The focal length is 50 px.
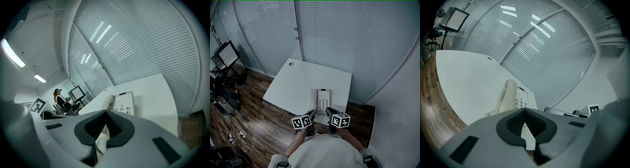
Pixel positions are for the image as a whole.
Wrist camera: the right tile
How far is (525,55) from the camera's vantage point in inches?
22.11

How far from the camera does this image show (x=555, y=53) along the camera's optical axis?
52.5cm

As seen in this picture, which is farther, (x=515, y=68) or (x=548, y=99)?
(x=548, y=99)

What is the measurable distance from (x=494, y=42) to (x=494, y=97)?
753mm

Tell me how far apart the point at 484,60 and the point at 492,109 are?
468 mm

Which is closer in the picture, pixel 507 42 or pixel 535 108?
pixel 535 108

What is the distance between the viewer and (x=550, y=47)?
0.507 metres

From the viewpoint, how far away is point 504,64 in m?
0.607

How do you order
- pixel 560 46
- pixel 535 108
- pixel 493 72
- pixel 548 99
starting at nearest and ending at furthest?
pixel 493 72
pixel 535 108
pixel 560 46
pixel 548 99

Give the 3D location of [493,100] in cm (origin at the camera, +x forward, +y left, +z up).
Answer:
(19.0, 13.9, -7.0)

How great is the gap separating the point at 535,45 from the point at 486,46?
0.696 meters

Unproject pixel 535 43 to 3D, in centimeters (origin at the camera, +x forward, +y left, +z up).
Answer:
(50.6, -13.6, 50.8)

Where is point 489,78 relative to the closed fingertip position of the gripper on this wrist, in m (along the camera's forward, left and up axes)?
(0.157, 0.231, 0.089)

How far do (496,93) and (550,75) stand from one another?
644mm

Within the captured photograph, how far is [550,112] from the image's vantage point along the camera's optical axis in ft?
0.349

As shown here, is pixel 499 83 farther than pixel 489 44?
No

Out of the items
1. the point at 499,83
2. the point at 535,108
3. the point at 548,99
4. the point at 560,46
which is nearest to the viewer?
the point at 499,83

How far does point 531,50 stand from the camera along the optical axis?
53.9 cm

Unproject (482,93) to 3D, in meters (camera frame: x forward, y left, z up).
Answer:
(0.167, 0.179, -0.041)

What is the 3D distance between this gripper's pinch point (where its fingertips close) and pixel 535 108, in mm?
339

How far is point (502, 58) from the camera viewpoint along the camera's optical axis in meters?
0.558

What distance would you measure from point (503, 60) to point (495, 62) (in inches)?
4.12

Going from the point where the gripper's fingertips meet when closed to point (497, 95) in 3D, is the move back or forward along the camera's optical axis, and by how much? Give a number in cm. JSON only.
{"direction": "forward", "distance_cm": 11.5}

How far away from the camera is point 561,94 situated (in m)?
0.693

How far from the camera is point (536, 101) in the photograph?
2.450 feet

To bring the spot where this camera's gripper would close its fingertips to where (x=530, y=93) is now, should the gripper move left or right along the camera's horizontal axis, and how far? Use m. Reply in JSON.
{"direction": "right", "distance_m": 0.055}

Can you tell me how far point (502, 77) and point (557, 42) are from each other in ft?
2.661
